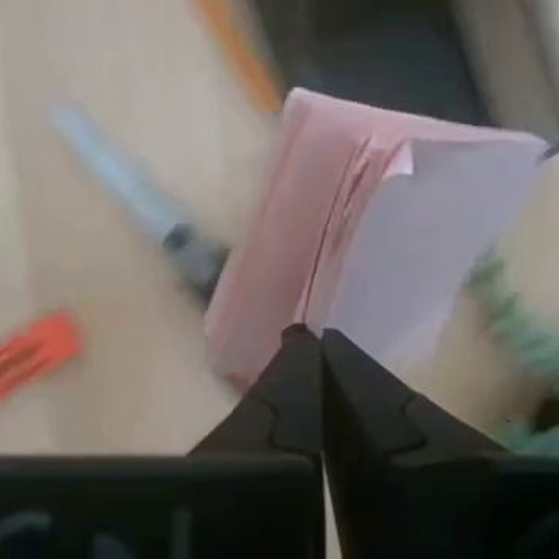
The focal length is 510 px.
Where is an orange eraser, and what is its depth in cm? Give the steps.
Position in the image: (20, 359)
Edges: (9, 338), (31, 379)
Apparent size = √((31 − 9)² + (379 − 338)²) = 47 px
True size ≈ 2.0 cm
Depth = focal length × true size ÷ apparent size = 510 × 2.0 ÷ 47 = 21.7 cm
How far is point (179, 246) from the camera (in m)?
0.23
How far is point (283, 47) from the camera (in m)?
0.24
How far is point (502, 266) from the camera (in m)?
0.28
